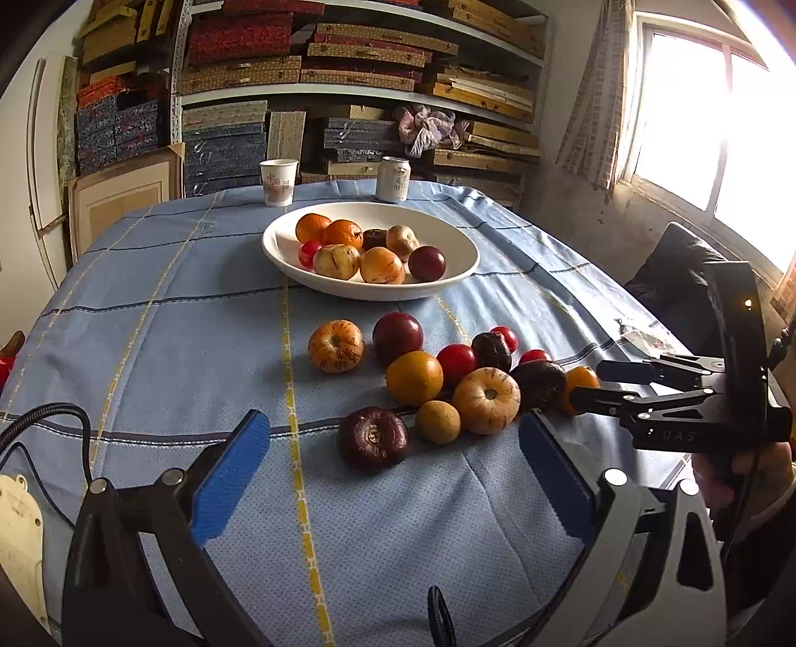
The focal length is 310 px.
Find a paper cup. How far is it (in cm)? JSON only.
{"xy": [279, 182], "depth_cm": 47.4}
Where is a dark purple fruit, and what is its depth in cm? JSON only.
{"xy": [373, 438], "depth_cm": 16.3}
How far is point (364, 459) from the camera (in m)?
0.155
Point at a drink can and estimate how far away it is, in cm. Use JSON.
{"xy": [392, 179], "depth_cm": 54.8}
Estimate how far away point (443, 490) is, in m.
0.157
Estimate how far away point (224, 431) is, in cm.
16.7
